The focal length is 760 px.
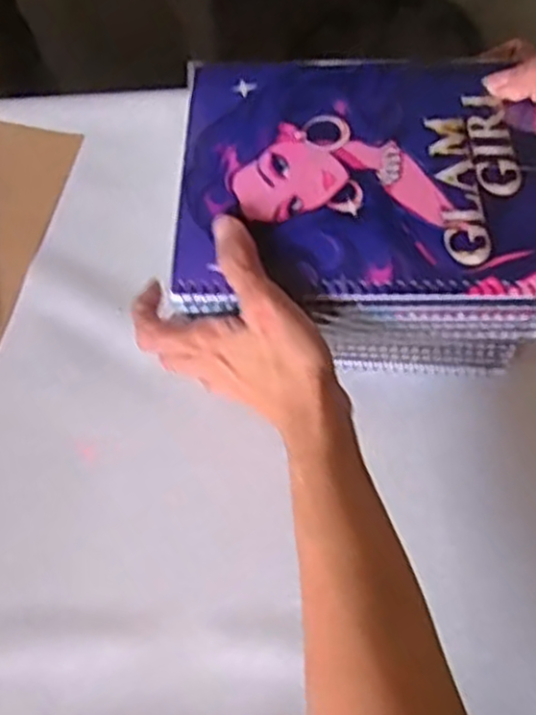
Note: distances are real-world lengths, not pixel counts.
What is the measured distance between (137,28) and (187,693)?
3.537 feet

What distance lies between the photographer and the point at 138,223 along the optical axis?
55.3 cm

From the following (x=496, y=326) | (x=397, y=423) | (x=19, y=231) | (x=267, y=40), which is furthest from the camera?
(x=267, y=40)

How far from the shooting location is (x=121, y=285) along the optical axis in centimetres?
53.7

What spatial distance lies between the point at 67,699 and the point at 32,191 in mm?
355

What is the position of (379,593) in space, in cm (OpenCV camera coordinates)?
(4.9, 10.3, 32.5)

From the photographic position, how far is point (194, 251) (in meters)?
0.403

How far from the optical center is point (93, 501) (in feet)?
1.571

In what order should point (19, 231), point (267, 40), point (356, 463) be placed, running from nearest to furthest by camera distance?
point (356, 463)
point (19, 231)
point (267, 40)

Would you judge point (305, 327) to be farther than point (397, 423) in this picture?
No

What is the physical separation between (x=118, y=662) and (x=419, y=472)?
21.3cm

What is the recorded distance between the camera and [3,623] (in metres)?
0.459

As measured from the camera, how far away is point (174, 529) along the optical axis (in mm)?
468

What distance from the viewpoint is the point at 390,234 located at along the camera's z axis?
0.393 meters

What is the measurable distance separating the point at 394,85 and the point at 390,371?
170 millimetres

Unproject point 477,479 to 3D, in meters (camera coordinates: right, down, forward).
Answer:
(0.127, 0.074, 0.455)

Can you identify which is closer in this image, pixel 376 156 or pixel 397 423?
pixel 376 156

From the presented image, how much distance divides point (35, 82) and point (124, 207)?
1.070 metres

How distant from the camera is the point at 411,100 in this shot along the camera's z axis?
0.424 meters

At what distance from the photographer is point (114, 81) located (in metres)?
1.285

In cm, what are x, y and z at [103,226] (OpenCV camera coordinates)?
(-12.0, -9.5, 55.6)

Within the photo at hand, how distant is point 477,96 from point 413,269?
0.113 meters

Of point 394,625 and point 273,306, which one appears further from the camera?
point 273,306
